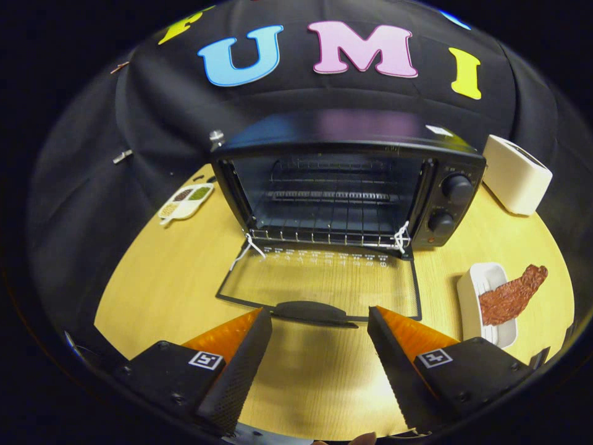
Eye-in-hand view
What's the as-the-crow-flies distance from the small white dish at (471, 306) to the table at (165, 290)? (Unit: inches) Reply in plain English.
The segment joining the small white dish at (471, 306) and the table at (165, 290) has a length of 19.9 in.
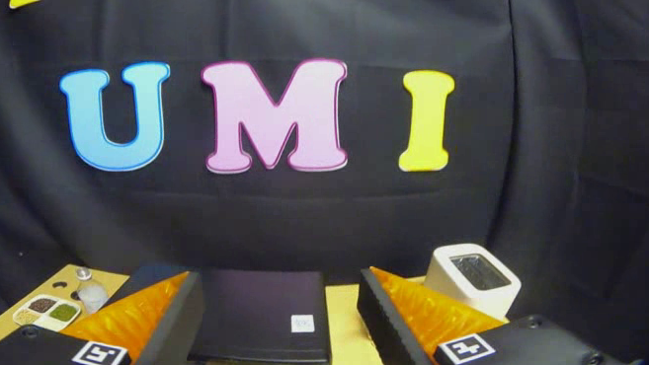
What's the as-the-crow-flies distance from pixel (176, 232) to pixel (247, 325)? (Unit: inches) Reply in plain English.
The segment joining pixel (176, 232) and pixel (247, 325) has a length of 22.6 in.
